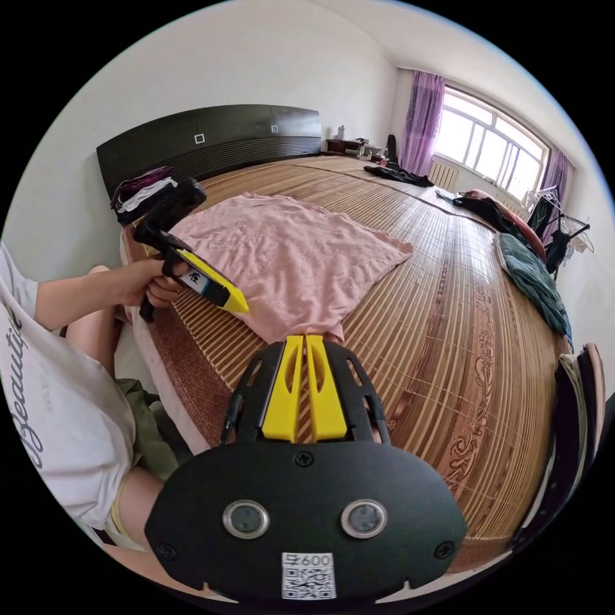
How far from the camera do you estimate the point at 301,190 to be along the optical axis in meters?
0.635

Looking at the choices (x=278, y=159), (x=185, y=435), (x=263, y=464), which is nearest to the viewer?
(x=263, y=464)

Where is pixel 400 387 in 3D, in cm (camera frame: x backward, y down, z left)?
(-20.6, 9.2, -11.9)

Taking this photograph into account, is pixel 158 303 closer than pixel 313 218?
Yes

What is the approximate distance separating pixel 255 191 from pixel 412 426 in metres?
0.868

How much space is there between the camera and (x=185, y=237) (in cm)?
40.8

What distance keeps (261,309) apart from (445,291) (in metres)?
0.357

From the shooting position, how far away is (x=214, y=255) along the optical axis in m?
0.357

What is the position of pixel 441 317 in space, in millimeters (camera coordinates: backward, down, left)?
(-267, 1, -234)

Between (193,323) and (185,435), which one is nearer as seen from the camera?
(185,435)

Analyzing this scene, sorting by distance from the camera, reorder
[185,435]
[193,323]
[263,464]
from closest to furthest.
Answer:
[263,464], [185,435], [193,323]

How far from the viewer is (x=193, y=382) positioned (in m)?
0.214

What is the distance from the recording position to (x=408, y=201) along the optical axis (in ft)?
2.131

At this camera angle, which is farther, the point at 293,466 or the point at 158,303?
the point at 158,303

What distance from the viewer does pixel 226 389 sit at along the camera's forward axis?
0.689 feet

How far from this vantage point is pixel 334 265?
33.2cm

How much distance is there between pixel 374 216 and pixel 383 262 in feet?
0.903

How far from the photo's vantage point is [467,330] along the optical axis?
0.233 metres

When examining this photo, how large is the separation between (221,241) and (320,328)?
1.101ft

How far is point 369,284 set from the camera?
0.301 meters

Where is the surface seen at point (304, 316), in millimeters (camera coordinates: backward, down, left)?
(-256, 0, 5)

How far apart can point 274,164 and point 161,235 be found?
130.0 cm

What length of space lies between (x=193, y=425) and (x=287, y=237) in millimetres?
402
